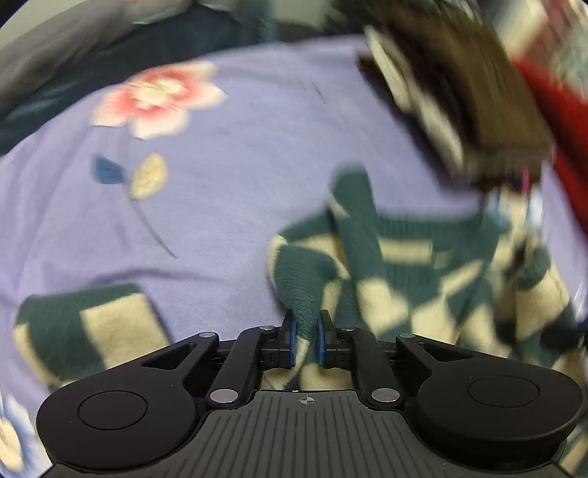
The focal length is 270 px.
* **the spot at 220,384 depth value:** 66 millimeters.
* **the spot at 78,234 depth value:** 158 millimeters.
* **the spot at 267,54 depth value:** 287 millimeters.
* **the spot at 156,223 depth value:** 176 millimeters.
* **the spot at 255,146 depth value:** 224 millimeters.
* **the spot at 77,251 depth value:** 153 millimeters.
